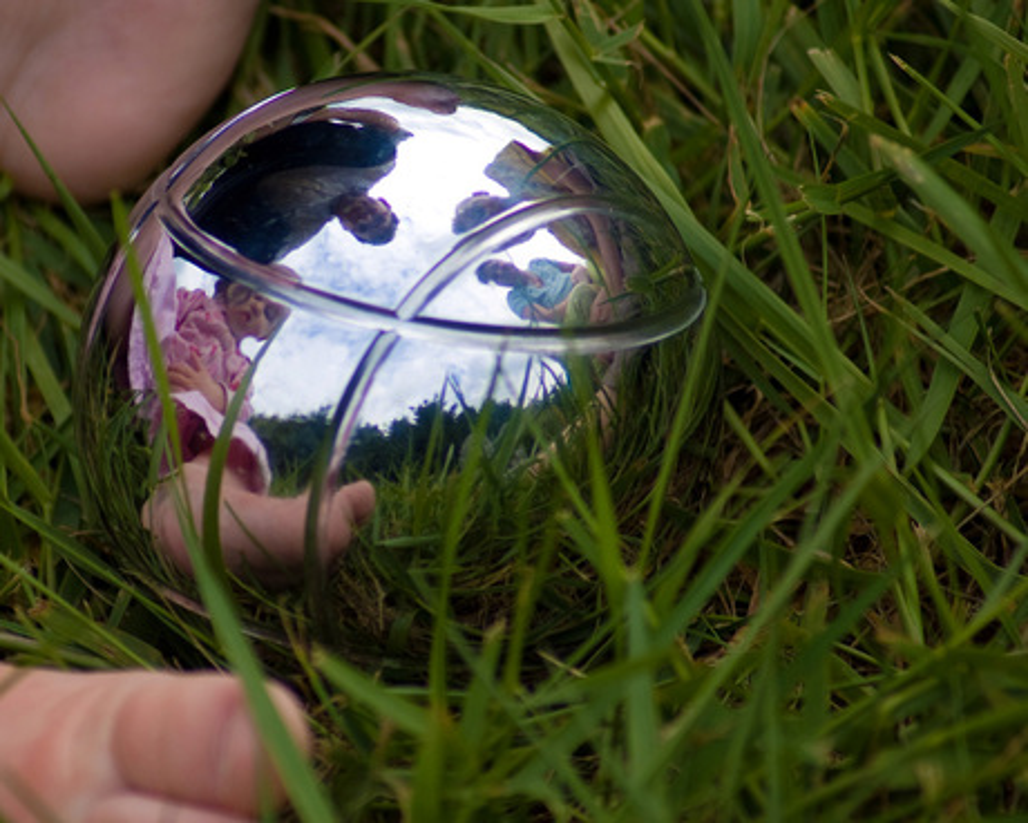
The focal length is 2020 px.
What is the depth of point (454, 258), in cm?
23.1
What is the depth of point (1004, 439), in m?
0.268
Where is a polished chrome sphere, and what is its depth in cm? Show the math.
Pixel: (383, 307)
Edge pixels: (83, 370), (682, 249)
Size in the image = sqrt((682 - 83)**2 + (370 - 249)**2) = 611 px
Actual size ~ 7.1 cm
Distance from the camera = focal length * actual size / size in the image = 2020 * 7.1 / 611 = 23.5 cm
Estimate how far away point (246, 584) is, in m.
0.236
